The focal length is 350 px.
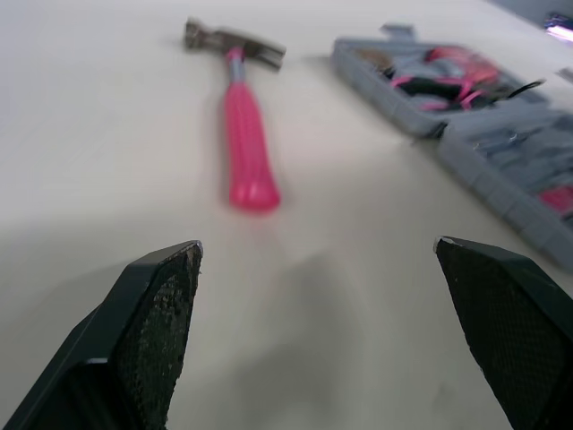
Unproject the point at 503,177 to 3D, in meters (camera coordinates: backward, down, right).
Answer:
(-0.193, -0.023, 0.119)

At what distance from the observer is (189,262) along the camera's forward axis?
0.092 m

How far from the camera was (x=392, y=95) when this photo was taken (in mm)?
240

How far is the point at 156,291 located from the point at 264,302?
5.9cm

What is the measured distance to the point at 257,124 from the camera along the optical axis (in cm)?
17.8

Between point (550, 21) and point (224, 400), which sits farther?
point (550, 21)

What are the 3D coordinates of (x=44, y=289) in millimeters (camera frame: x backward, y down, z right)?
(-104, 21, -74)

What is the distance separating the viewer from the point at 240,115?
179mm

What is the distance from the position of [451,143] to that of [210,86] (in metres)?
0.151

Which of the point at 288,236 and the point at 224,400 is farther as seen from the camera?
the point at 288,236

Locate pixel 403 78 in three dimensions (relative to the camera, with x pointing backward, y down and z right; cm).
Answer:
(-25.9, -10.4, 8.4)

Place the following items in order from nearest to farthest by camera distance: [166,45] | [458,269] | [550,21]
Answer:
[458,269]
[166,45]
[550,21]

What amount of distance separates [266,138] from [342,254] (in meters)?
0.078

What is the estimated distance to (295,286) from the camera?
13.2cm

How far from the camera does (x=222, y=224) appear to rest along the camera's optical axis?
0.460ft

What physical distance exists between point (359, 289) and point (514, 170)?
161 millimetres

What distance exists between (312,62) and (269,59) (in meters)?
0.040

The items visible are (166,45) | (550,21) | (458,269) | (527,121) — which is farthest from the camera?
(550,21)

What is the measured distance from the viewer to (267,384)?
4.15 inches

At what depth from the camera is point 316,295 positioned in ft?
0.433

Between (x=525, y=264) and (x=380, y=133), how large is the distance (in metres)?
0.166

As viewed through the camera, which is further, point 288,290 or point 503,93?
point 503,93

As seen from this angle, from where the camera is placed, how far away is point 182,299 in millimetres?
84
